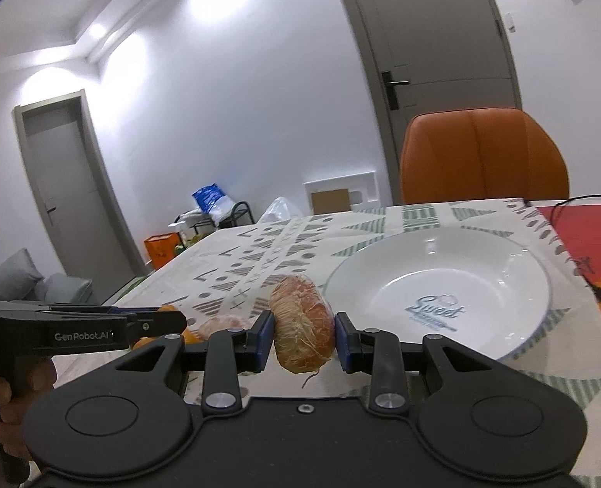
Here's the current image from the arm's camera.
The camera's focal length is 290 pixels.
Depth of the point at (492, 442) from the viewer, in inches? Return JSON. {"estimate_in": 1.4}
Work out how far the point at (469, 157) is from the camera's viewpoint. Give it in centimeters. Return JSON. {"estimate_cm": 63.0}
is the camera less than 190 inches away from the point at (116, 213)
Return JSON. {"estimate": true}
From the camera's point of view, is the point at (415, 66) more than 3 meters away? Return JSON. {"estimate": false}
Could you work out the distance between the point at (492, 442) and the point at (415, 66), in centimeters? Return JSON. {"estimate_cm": 171.5}
